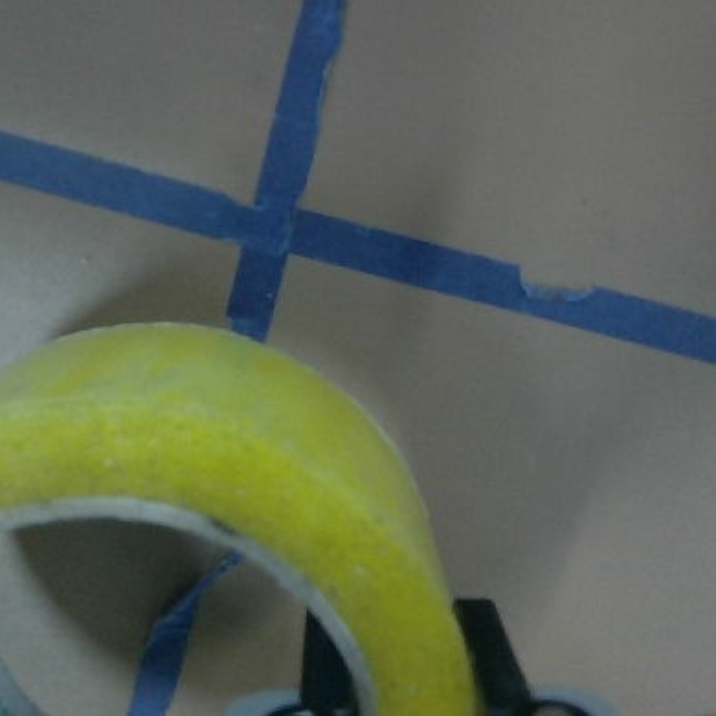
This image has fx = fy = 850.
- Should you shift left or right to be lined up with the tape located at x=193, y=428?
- Left, I think.
